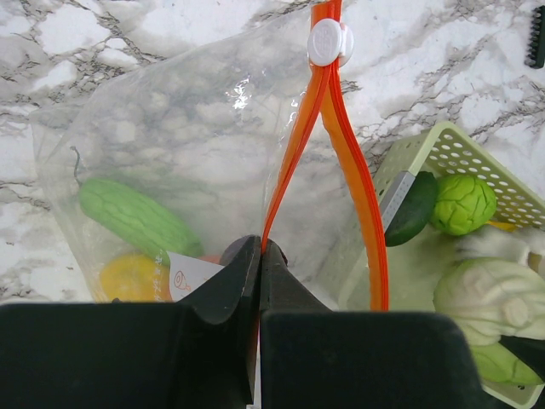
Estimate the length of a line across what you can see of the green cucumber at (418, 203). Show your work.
Real size ≈ 8.6 cm
Endpoints: (396, 246), (433, 178)
Apparent size = √((433 - 396)² + (246 - 178)²) = 77 px
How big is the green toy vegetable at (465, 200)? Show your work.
Real size ≈ 6.4 cm
Endpoints: (458, 234), (471, 176)
Apparent size = √((471 - 458)² + (234 - 176)²) = 59 px
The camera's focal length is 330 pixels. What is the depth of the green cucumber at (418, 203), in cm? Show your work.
Distance = focal length × real size / apparent size = 330 × 8.6 / 77 = 36.9 cm
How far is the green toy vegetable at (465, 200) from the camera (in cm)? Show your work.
Distance = focal length × real size / apparent size = 330 × 6.4 / 59 = 35.8 cm
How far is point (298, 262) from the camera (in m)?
0.38
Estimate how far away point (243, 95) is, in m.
0.34
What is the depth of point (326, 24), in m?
0.12
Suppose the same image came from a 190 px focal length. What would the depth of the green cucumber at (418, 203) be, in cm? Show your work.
Distance = focal length × real size / apparent size = 190 × 8.6 / 77 = 21.2 cm
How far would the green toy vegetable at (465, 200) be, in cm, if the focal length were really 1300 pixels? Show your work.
Distance = focal length × real size / apparent size = 1300 × 6.4 / 59 = 141.0 cm
